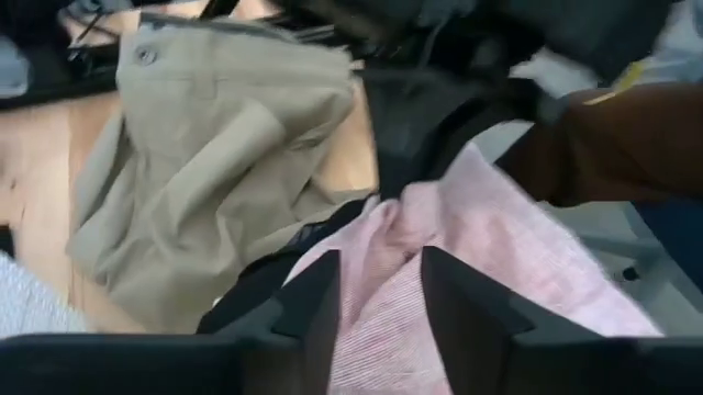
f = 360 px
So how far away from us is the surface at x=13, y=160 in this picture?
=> From the lens, the surface at x=13, y=160 is about 36.7 cm away.
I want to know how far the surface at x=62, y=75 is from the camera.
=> The depth of the surface at x=62, y=75 is 39.5 cm.
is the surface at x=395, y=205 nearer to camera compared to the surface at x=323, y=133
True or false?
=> true
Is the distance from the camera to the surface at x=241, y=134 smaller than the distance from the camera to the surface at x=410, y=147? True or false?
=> false
